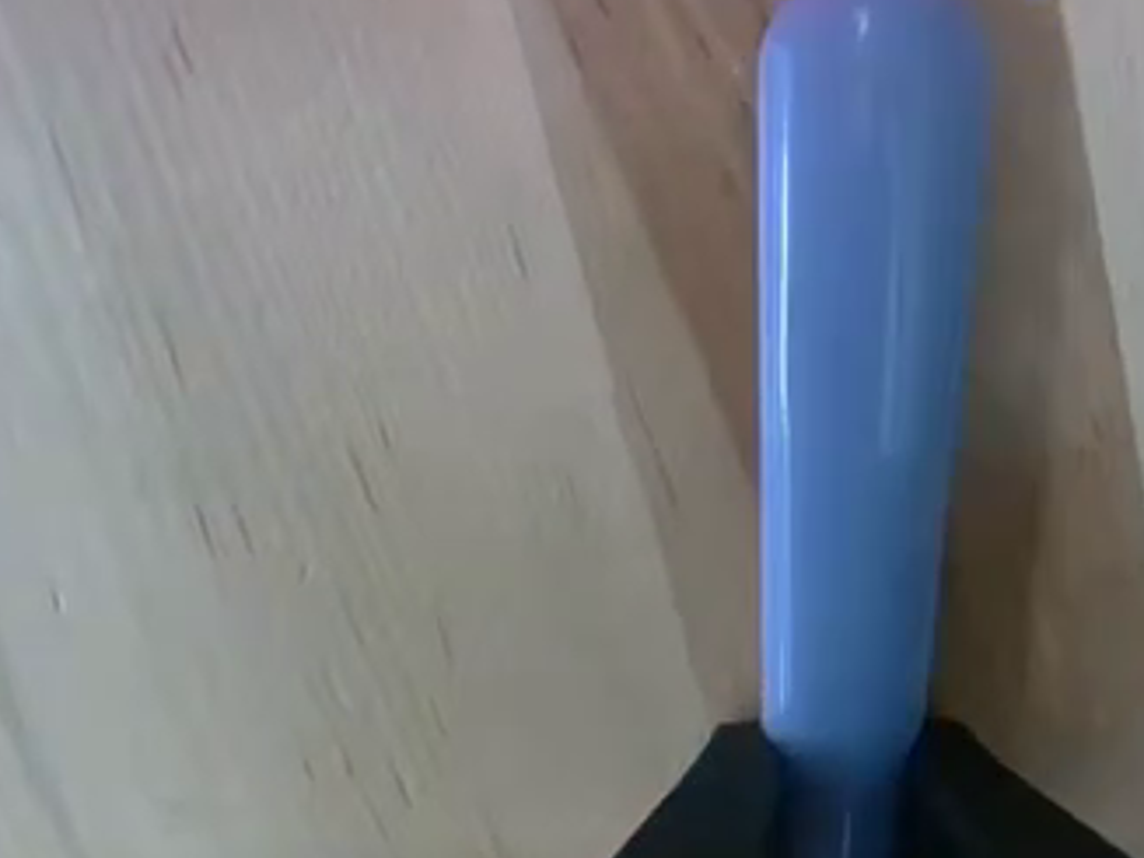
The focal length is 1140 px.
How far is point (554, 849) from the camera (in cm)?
10.5
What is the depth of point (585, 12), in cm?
8.4
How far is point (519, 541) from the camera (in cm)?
9.7
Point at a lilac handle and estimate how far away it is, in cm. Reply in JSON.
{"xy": [872, 50], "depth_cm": 7.5}
